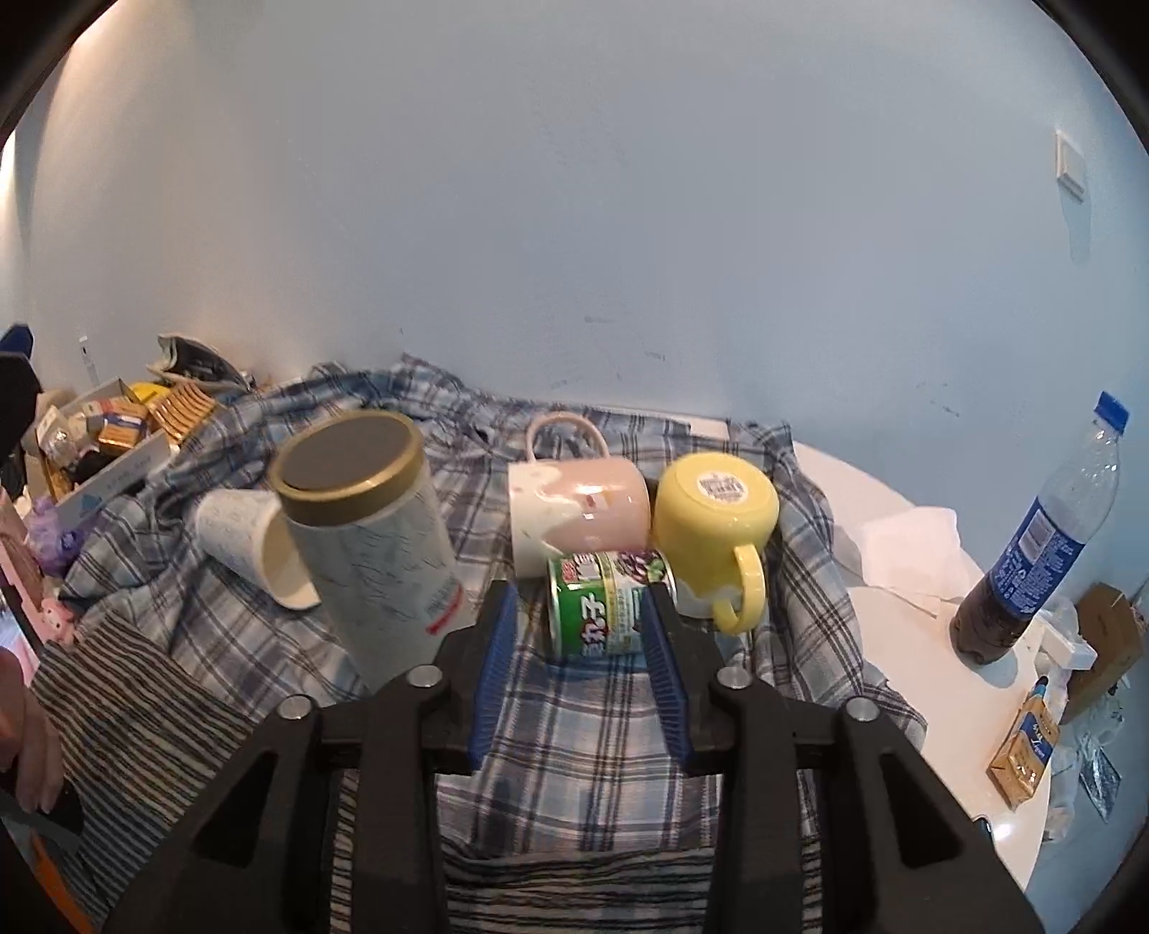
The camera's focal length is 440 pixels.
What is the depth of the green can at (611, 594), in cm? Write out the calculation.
Physical span ≈ 6.2 cm
Edge pixels: (610, 551), (614, 654)
Span in pixels = √((614 - 610)² + (654 - 551)²) = 103 px
Distance from the camera = focal length × physical span / span in pixels = 440 × 6.2 / 103 = 26.5 cm
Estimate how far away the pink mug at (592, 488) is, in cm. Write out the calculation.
Physical span ≈ 9.1 cm
Edge pixels: (509, 498), (645, 483)
Span in pixels = √((645 - 509)² + (498 - 483)²) = 137 px
Distance from the camera = focal length × physical span / span in pixels = 440 × 9.1 / 137 = 29.2 cm
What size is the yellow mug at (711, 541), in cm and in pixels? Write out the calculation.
Physical span ≈ 10.1 cm
Edge pixels: (703, 599), (724, 454)
Span in pixels = √((724 - 703)² + (599 - 454)²) = 147 px
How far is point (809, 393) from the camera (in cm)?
49.9
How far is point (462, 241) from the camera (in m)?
0.454
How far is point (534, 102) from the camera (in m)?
0.346
